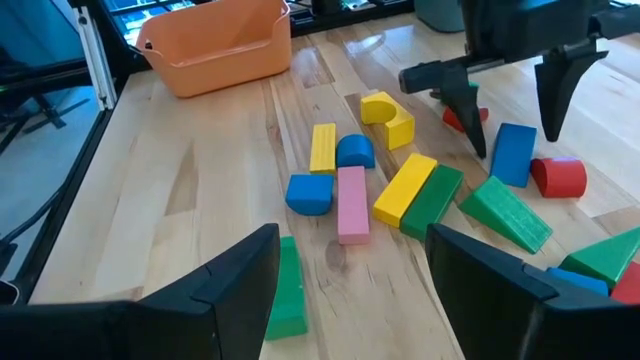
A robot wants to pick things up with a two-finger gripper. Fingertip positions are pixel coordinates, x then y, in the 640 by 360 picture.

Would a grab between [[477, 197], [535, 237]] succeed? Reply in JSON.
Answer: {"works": false, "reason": "slips"}

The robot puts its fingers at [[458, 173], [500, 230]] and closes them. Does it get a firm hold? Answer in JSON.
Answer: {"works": false, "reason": "finger_hits_object"}

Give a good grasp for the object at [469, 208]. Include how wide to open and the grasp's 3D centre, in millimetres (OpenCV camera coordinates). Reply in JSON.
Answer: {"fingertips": [[488, 238], [525, 198]], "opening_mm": 54, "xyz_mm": [142, 29, 253]}

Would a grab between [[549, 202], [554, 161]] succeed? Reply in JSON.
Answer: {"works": true}

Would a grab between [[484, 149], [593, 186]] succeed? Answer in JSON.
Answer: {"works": true}

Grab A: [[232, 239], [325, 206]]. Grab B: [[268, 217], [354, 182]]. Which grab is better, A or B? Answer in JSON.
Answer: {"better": "B", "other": "finger_hits_object"}

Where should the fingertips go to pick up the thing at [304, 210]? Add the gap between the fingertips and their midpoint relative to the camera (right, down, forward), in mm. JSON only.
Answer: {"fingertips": [[271, 195], [355, 204]], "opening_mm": 79, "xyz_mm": [-12, 17, 291]}

